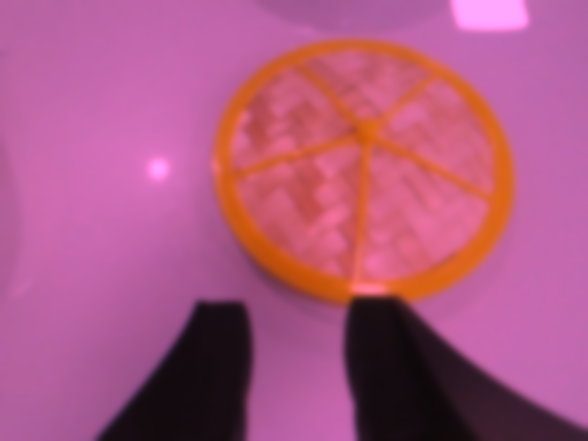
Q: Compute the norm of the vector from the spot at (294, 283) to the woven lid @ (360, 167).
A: 3.5 inches
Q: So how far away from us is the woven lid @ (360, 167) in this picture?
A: 12.0 inches
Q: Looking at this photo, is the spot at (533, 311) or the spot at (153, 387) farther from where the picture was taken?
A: the spot at (533, 311)
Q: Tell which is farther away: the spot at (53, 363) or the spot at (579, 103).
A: the spot at (579, 103)
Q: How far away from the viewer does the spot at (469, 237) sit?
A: 11.9 inches
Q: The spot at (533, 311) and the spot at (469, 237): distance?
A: 2.6 inches
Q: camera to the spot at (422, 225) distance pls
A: 11.7 inches
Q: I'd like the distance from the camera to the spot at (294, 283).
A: 11.4 inches
